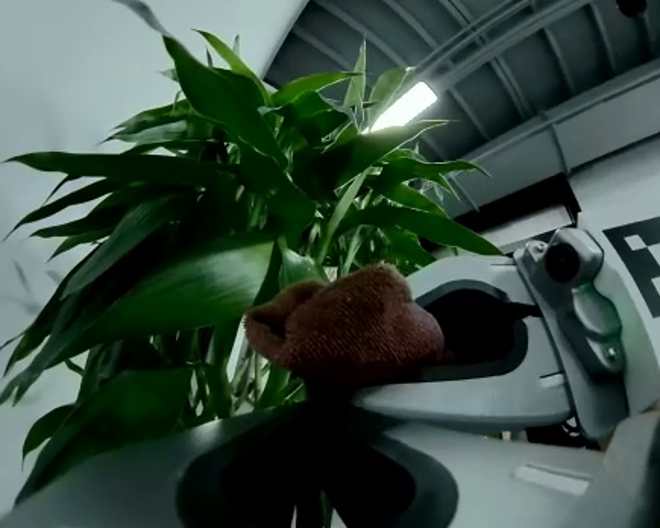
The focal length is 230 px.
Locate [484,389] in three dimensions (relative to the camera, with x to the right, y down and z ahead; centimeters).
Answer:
(6.3, 4.7, 7.4)

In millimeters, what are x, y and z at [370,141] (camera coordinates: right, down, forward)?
(44, -130, 234)

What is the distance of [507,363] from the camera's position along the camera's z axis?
0.08 m

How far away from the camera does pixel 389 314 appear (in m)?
0.07

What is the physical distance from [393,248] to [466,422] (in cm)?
25.4

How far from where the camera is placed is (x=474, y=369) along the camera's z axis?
0.271ft

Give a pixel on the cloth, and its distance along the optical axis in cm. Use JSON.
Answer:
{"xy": [348, 328], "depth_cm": 6.5}

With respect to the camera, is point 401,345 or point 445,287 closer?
point 401,345

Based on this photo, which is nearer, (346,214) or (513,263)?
(513,263)

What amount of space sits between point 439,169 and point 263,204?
0.683 ft

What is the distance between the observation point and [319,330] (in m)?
0.06

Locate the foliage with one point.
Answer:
(205,273)

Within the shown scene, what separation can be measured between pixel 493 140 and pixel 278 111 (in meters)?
2.23

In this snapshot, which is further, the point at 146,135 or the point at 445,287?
the point at 146,135

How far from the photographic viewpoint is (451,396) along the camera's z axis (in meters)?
0.07

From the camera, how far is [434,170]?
0.876 ft

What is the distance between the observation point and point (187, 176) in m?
0.18

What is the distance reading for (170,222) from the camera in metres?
0.16

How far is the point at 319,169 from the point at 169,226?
168mm
